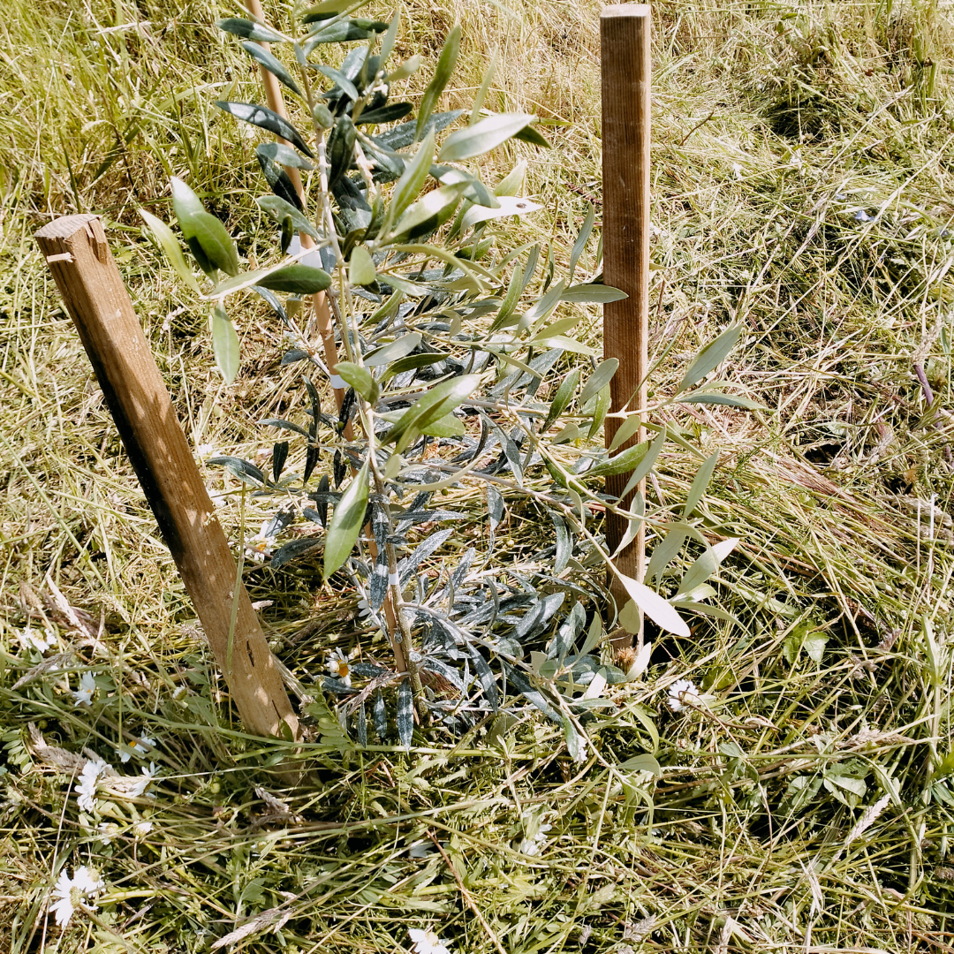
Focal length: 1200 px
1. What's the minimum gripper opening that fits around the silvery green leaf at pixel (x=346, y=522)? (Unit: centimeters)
Best guess: 1.7 centimeters.
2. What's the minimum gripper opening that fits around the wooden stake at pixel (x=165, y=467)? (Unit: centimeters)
Best guess: 3.7 centimeters.
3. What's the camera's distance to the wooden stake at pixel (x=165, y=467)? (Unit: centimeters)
Close to 78.3 centimeters.
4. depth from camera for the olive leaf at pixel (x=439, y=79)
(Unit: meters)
I'd estimate 0.644 meters.
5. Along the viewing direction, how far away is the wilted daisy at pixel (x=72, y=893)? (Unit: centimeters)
Close to 87.8 centimeters.
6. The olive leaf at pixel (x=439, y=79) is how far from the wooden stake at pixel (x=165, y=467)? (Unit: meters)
0.310 meters
